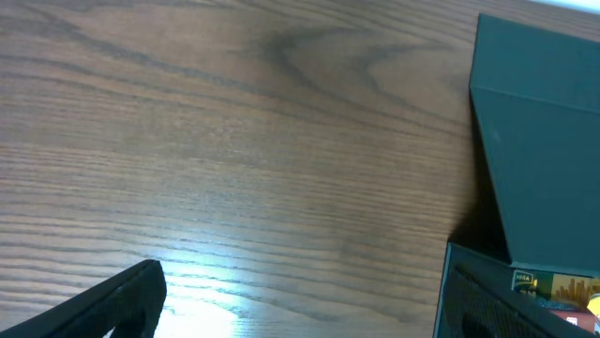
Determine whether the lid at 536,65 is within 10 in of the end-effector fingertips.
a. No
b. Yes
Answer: a. No
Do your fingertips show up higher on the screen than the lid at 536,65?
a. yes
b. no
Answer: b. no
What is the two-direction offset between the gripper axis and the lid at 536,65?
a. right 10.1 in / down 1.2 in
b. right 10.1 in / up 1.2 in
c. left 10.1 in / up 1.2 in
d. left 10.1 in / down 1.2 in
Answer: b. right 10.1 in / up 1.2 in
